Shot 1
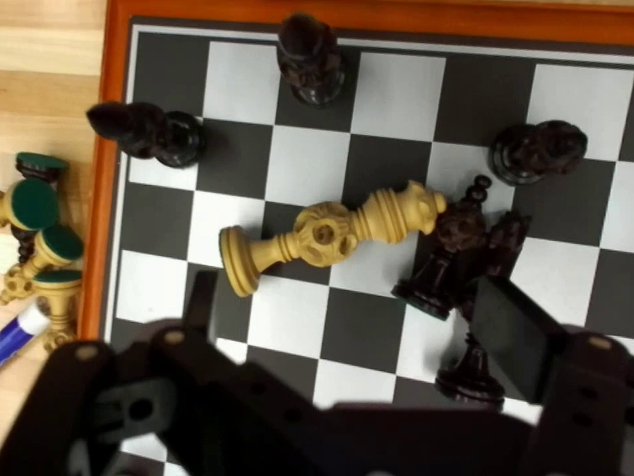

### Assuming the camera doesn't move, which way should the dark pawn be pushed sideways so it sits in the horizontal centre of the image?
Left

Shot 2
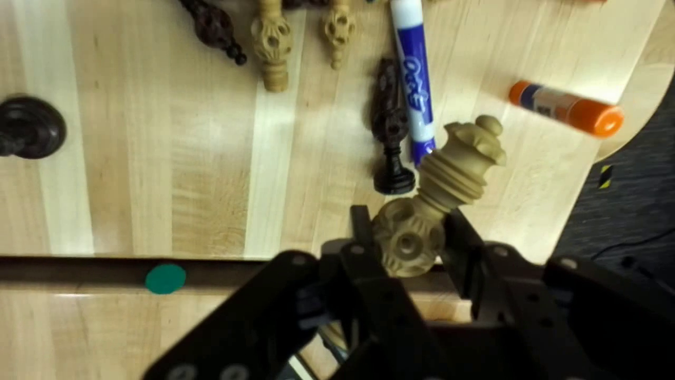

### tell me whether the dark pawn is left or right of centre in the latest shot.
Left

